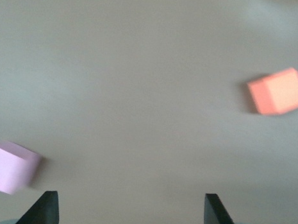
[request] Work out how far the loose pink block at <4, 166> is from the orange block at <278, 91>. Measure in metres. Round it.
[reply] roughly 0.48m
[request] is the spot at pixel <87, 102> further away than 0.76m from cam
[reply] no
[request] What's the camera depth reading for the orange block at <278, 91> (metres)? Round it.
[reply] roughly 0.43m
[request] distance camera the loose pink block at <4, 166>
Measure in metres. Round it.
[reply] roughly 0.40m
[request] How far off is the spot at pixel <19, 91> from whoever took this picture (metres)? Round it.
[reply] roughly 0.46m
